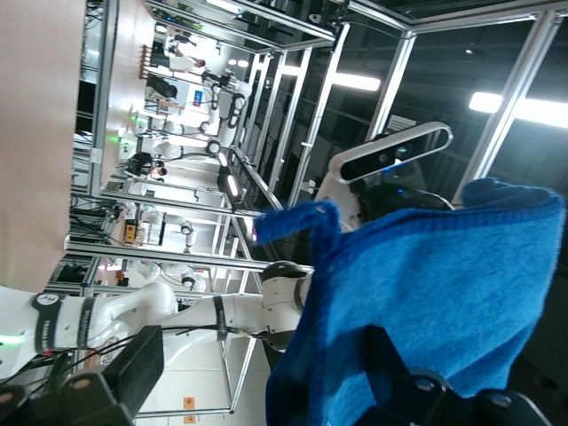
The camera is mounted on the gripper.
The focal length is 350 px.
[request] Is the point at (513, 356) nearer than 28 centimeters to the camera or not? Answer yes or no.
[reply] Yes
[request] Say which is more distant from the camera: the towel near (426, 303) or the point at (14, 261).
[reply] The point at (14, 261)
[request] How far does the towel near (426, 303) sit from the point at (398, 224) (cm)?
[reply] 4 centimeters
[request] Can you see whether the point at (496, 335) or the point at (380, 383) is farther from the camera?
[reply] The point at (496, 335)
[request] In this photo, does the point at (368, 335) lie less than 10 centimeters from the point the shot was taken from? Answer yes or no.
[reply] No
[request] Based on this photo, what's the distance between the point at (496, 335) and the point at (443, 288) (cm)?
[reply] 4 centimeters
